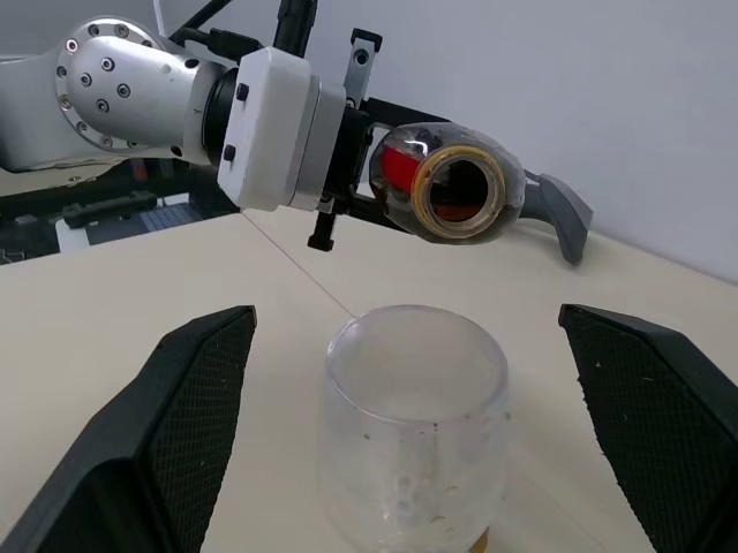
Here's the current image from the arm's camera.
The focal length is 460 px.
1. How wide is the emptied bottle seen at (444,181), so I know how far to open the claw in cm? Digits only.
4.1
